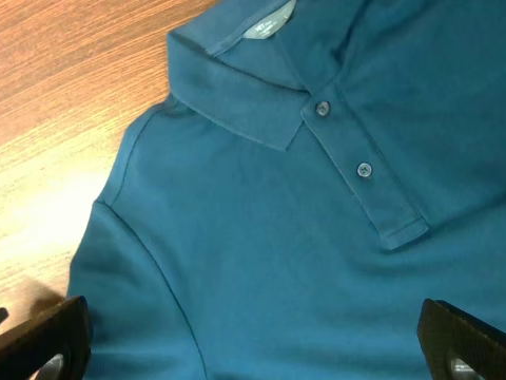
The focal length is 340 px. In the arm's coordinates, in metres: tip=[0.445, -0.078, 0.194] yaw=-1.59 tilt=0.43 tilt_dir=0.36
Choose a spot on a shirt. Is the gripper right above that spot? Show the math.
Shirt: at (299, 212)
Going straight down, the gripper lands at: (303, 222)
Error right in the picture ≈ -0.003 m
Error up in the picture ≈ 0.009 m
Picture right, in the arm's axes = (cos(yaw), sin(yaw)) = (cos(-1.59), sin(-1.59)) = (-0.019, -1.000)
Picture up, in the arm's axes = (-sin(yaw), cos(yaw)) = (1.000, -0.019)
Move = error right * picture right + error up * picture up = -0.003 * (-0.019, -1.000) + 0.009 * (1.000, -0.019) = (0.009, 0.003) m
Goal = tip + move = (0.445, -0.078) + (0.009, 0.003) = (0.454, -0.075) m
Length of the move = sqrt(0.009^2 + 0.003^2) = 0.009 m
Lined up (within 0.02 m)? 0.009 < 0.02, so yes
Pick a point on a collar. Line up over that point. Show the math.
Collar: at (252, 106)
Going straight down, the gripper lands at: (303, 222)
Error right in the picture ≈ -0.045 m
Error up in the picture ≈ 0.100 m
Picture right, in the arm's axes = (cos(yaw), sin(yaw)) = (cos(-1.59), sin(-1.59)) = (-0.019, -1.000)
Picture up, in the arm's axes = (-sin(yaw), cos(yaw)) = (1.000, -0.019)
Move = error right * picture right + error up * picture up = -0.045 * (-0.019, -1.000) + 0.100 * (1.000, -0.019) = (0.101, 0.043) m
Goal = tip + move = (0.445, -0.078) + (0.101, 0.043) = (0.546, -0.035) m
Length of the move = sqrt(0.101^2 + 0.043^2) = 0.110 m
Lined up already (within 0.02 m)? 0.110 >= 0.02, so no
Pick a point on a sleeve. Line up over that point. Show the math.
Sleeve: at (144, 347)
Going straight down, the gripper lands at: (303, 222)
Error right in the picture ≈ -0.151 m
Error up in the picture ≈ -0.126 m
Picture right, in the arm's axes = (cos(yaw), sin(yaw)) = (cos(-1.59), sin(-1.59)) = (-0.019, -1.000)
Picture up, in the arm's axes = (-sin(yaw), cos(yaw)) = (1.000, -0.019)
Move = error right * picture right + error up * picture up = -0.151 * (-0.019, -1.000) + (-0.126) * (1.000, -0.019) = (-0.123, 0.153) m
Goal = tip + move = (0.445, -0.078) + (-0.123, 0.153) = (0.322, 0.075) m
Length of the move = sqrt((-0.123)^2 + 0.153^2) = 0.196 m
Lined up already (within 0.02 m)? 0.196 >= 0.02, so no
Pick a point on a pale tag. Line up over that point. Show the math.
Pale tag: at (269, 25)
Going straight down, the gripper lands at: (303, 222)
Error right in the picture ≈ -0.030 m
Error up in the picture ≈ 0.167 m
Picture right, in the arm's axes = (cos(yaw), sin(yaw)) = (cos(-1.59), sin(-1.59)) = (-0.019, -1.000)
Picture up, in the arm's axes = (-sin(yaw), cos(yaw)) = (1.000, -0.019)
Move = error right * picture right + error up * picture up = -0.030 * (-0.019, -1.000) + 0.167 * (1.000, -0.019) = (0.168, 0.027) m
Goal = tip + move = (0.445, -0.078) + (0.168, 0.027) = (0.613, -0.051) m
Length of the move = sqrt(0.168^2 + 0.027^2) = 0.170 m
Lined up already (within 0.02 m)? 0.170 >= 0.02, so no
